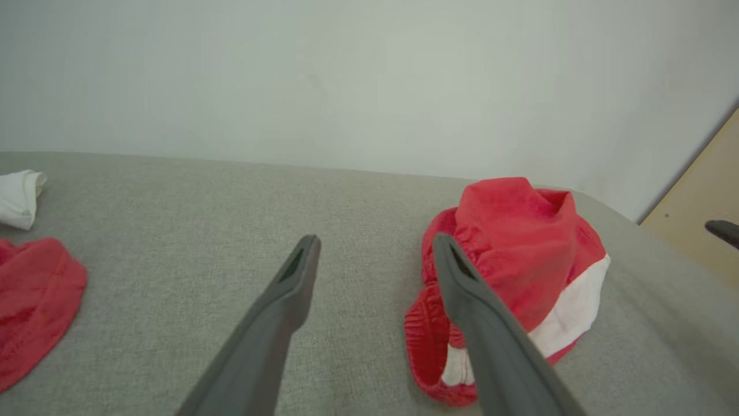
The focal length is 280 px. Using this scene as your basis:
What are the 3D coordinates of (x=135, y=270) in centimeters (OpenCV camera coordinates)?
(-14.8, 4.5, 17.7)

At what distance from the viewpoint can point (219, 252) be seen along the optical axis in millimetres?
206

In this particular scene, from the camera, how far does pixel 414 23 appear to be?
19.77 inches

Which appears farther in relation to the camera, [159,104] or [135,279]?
[159,104]

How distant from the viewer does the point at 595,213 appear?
506mm

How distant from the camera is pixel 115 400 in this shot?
0.120 meters

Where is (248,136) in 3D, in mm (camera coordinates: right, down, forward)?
(-219, -114, 521)

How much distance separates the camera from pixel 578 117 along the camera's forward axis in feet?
2.441

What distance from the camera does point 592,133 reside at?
793 mm

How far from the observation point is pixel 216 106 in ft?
1.569

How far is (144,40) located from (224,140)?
180 mm

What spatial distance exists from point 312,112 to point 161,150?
0.270 meters

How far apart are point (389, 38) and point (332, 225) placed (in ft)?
1.309

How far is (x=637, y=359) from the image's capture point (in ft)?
0.705

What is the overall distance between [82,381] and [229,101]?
0.449 metres

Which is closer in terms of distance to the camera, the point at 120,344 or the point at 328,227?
the point at 120,344

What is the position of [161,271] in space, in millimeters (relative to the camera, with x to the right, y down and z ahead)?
(-133, 47, 181)

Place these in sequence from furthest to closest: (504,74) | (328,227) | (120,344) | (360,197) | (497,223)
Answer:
(504,74) → (360,197) → (328,227) → (497,223) → (120,344)

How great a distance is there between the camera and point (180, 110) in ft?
1.528

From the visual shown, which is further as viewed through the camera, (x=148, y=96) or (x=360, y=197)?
(x=148, y=96)

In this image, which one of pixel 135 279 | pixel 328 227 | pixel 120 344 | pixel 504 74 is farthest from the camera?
pixel 504 74

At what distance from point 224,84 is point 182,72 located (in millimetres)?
60

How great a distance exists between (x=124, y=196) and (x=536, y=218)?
34.7cm
